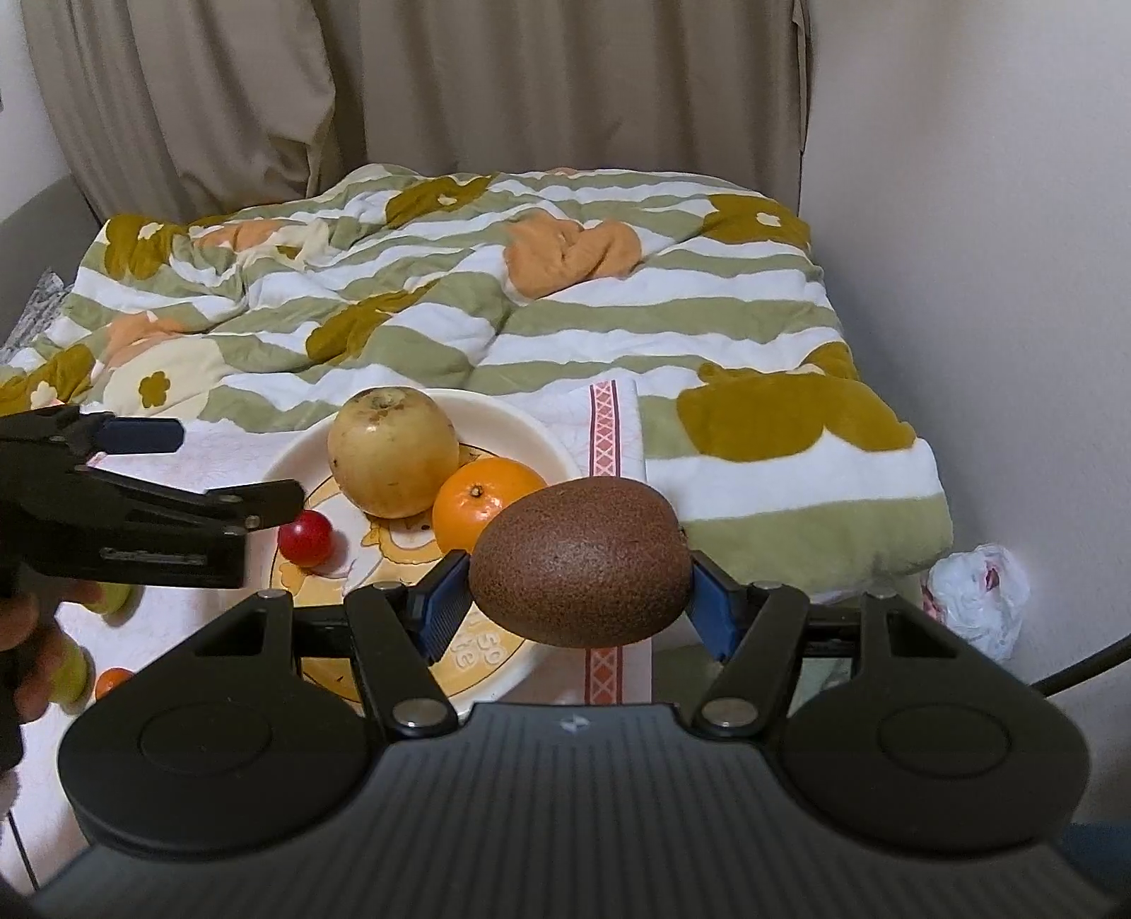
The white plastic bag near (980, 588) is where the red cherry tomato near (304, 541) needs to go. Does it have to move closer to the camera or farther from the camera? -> farther
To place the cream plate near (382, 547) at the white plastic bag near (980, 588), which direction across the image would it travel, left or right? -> right
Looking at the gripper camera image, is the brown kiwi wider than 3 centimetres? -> Yes.
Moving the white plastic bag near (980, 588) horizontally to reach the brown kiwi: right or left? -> left
